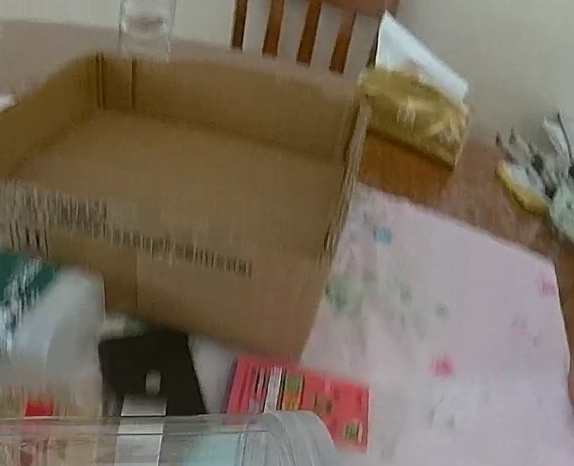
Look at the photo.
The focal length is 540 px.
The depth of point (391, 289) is 38.9 centimetres.
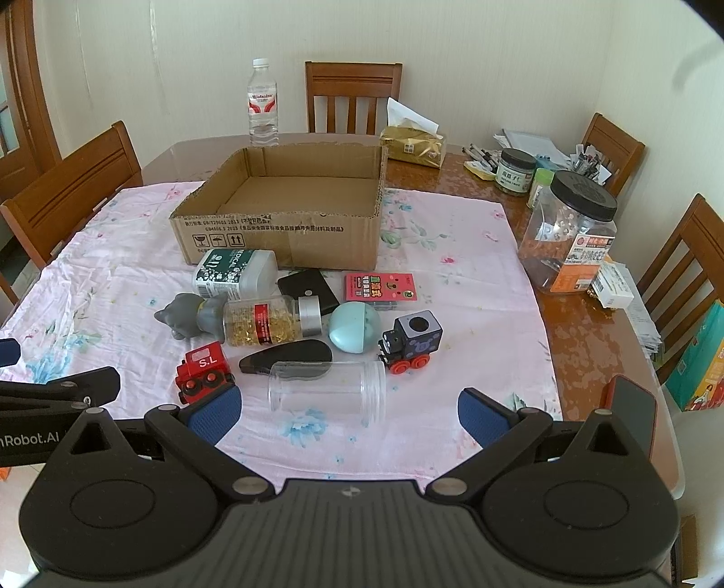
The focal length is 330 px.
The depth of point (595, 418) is 7.1 centimetres.
